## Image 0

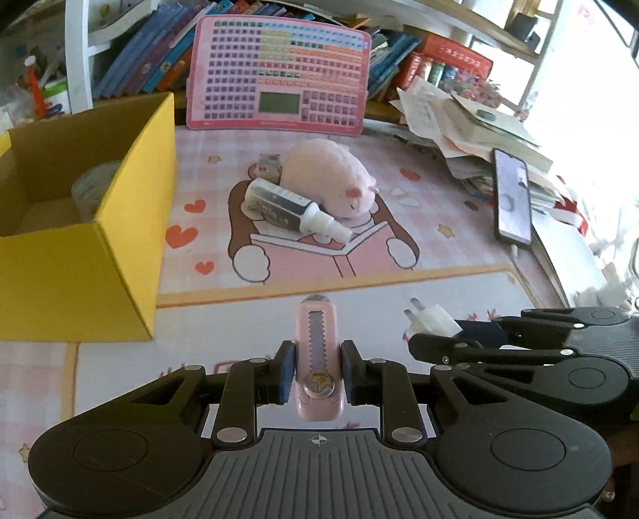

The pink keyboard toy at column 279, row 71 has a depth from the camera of 16.3 inches.
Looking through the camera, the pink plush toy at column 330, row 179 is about 11.4 inches away.
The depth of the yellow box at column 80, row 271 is 5.0 inches.
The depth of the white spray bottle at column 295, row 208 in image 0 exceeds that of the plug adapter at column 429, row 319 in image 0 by 3.6 inches.
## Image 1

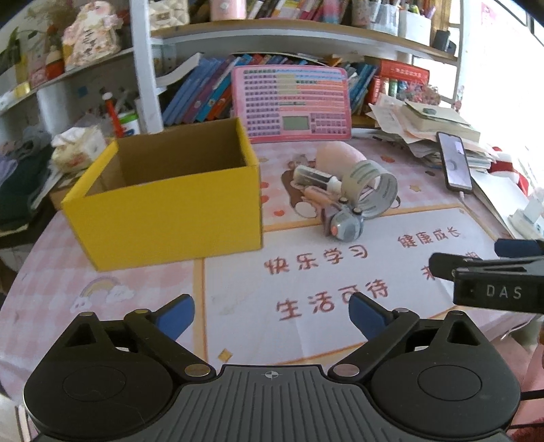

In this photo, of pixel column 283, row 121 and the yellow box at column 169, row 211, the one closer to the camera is the yellow box at column 169, row 211.
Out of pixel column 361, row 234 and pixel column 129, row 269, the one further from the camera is pixel column 361, row 234.
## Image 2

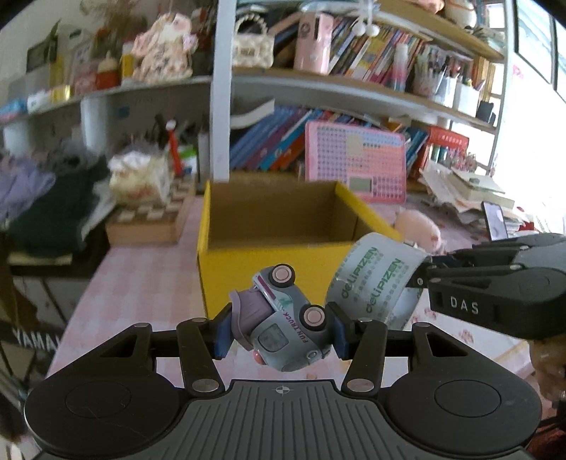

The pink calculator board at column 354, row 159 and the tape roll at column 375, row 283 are 23.7 inches apart.
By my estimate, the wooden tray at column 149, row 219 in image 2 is 17.1 inches from the camera.
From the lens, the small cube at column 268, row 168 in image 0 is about 13.7 inches away.
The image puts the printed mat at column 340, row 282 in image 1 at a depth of 11.3 inches.
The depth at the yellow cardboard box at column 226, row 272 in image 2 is 11.0 inches.
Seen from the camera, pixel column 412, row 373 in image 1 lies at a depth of 2.1 inches.
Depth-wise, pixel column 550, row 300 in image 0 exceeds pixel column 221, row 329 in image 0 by 4.4 inches.
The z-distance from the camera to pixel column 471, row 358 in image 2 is 2.4 inches.
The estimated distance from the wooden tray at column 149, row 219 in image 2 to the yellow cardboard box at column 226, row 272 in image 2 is 9.9 inches.
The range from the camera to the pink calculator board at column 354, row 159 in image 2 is 26.6 inches.
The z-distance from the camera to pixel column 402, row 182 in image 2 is 28.2 inches.
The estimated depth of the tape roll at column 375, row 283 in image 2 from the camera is 5.8 inches.
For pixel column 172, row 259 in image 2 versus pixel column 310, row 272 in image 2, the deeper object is pixel column 172, row 259 in image 2.
